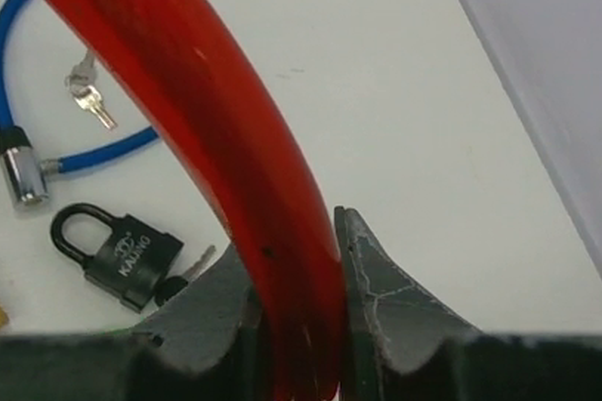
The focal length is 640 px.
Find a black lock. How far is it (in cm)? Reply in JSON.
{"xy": [127, 267], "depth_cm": 43.8}
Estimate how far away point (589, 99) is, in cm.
65.1
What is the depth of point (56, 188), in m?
0.47
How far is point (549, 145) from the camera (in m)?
0.69
